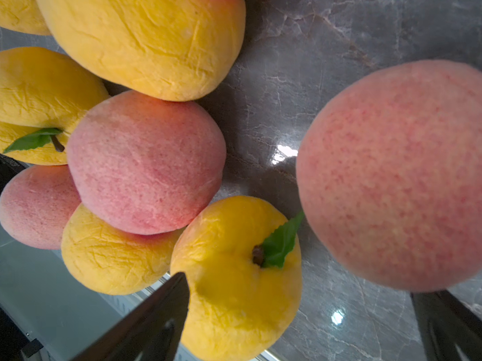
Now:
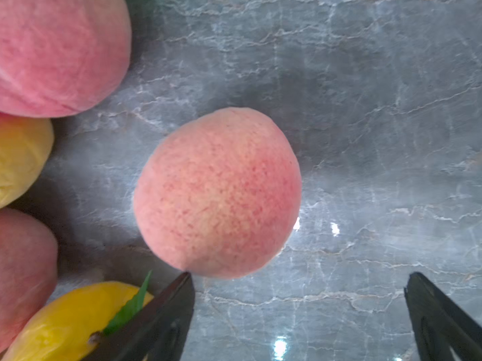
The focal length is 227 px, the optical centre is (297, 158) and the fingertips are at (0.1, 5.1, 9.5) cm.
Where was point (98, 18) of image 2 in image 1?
out of view
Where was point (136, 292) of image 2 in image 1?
[285, 220]
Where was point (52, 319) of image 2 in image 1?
[223, 216]
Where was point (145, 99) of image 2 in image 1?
out of view
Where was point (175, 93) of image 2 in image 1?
out of view
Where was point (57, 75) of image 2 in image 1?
out of view
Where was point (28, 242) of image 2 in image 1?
[211, 138]
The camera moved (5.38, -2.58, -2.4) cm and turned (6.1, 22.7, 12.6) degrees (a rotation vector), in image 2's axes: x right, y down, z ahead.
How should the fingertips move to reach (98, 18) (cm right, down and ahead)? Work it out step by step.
Match in image 1: out of view, so can't triangulate
Estimated depth ≈ 9.4 cm
Right of the camera ≈ -8.3 cm
Down from the camera ≈ -5.4 cm
From the fingertips = (right, down, depth) - fingertips = (-8.3, -5.4, 9.4) - (0.1, 5.1, 9.5) = (-8.4, -10.5, -0.1) cm
Would closing now pinch that exact spot? no
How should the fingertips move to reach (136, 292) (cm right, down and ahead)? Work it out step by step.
Match in image 1: (285, 220)
Lens distortion: small
With the camera's turn undone = (285, 220) rotated by (-6.1, -22.7, -12.6) degrees = (206, 266)
Disparity in x = 206 - 136 = 70 px
Pixels from centre = 206 - 297 = -91 px
Depth = (focal length × move right - pixels from centre × move ahead) / disparity = (227 × 5.38 - (-91) × (-2.4)) / 70 = (1221.26 - 218.4) / 70 = 1002.86 / 70 = 14.3 cm
Right of the camera ≈ -10.2 cm
Down from the camera ≈ 7.9 cm
From the fingertips = (right, down, depth) - fingertips = (-10.2, 7.9, 14.3) - (0.1, 5.1, 9.5) = (-10.3, 2.8, 4.8) cm
Would closing now pinch that exact spot? no
